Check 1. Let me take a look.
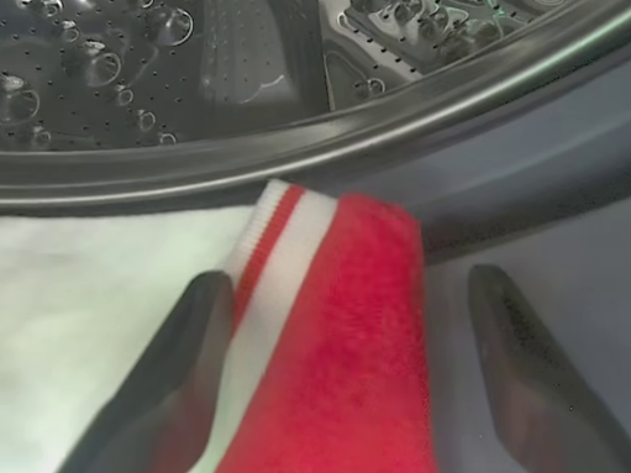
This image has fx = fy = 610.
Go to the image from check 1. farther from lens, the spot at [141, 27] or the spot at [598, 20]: spot at [141, 27]
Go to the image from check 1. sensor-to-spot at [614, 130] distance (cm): 10.4
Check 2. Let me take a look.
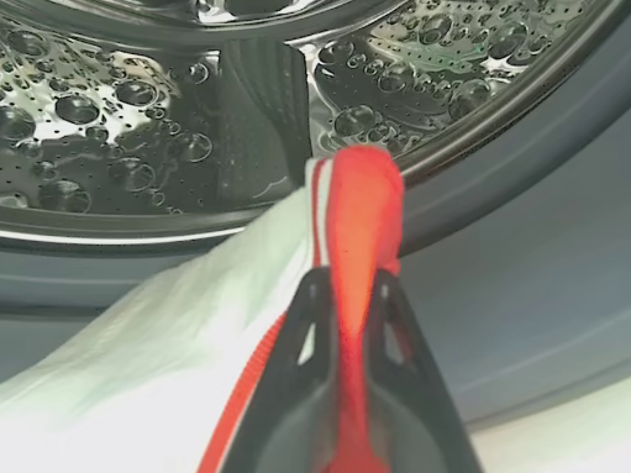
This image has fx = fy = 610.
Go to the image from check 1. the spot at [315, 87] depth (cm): 25.3
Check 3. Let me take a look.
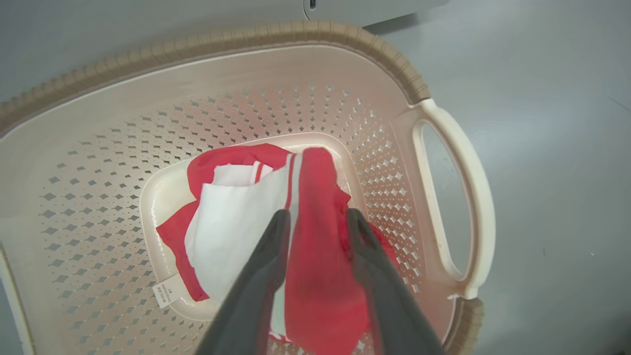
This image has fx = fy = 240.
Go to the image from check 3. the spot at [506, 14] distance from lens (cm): 31.0
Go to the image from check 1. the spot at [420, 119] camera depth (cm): 13.1
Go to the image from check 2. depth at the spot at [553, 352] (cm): 14.6
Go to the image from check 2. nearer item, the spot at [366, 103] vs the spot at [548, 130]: spot at [548, 130]
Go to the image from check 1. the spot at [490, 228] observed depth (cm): 12.0
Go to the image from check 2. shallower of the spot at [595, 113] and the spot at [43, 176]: spot at [595, 113]
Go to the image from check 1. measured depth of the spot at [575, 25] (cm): 11.6
